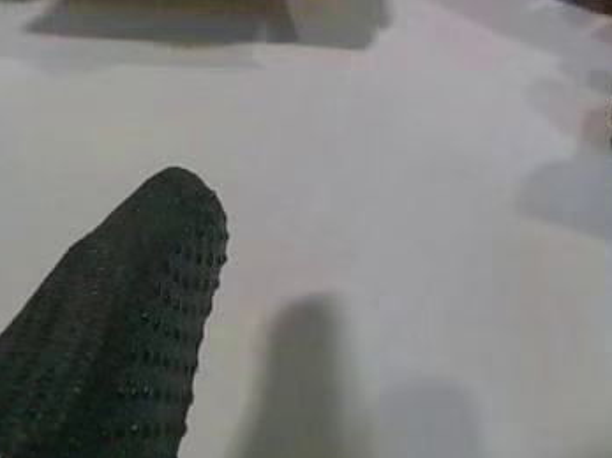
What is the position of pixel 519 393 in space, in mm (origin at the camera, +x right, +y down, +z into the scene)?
(40, 31, 135)

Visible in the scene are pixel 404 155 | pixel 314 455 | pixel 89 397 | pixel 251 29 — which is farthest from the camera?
pixel 251 29

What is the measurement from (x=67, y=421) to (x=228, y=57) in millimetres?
155

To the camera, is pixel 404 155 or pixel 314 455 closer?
pixel 314 455

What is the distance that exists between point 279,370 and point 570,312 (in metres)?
0.060

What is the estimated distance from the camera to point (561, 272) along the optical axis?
15.3 centimetres

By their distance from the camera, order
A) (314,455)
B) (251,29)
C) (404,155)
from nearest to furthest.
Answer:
(314,455) → (404,155) → (251,29)

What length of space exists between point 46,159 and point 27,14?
0.066 metres

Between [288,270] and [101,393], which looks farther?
[288,270]

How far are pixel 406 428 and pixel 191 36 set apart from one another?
13.3 cm

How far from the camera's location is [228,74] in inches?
7.88

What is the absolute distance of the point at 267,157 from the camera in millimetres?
178

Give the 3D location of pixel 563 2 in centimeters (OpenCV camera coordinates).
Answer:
(8.3, -7.3, 22.0)

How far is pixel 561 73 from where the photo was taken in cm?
19.8

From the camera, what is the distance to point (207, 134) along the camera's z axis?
18.4cm

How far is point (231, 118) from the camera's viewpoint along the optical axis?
0.188m

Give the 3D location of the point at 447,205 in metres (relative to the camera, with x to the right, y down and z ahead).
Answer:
(0.033, -0.005, 0.166)

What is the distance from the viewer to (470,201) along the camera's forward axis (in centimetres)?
16.6

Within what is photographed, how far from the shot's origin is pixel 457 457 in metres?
0.129

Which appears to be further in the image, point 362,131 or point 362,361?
point 362,131

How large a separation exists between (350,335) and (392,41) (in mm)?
101

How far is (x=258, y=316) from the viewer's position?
14.8 cm
